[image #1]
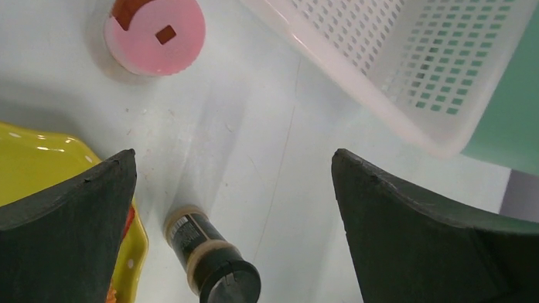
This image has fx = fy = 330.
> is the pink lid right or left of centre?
left
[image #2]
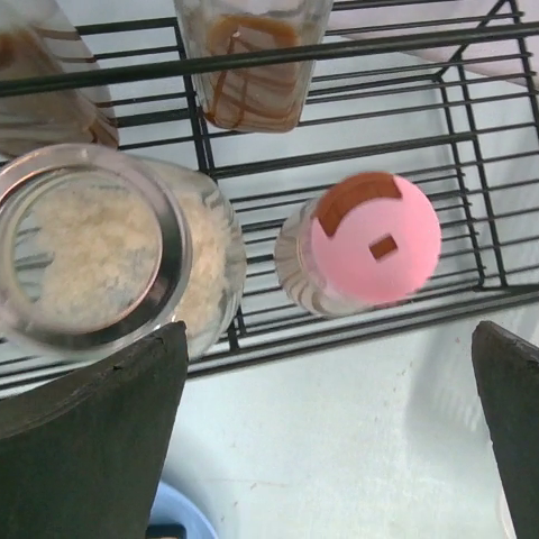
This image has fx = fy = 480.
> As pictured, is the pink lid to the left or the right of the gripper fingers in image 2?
right
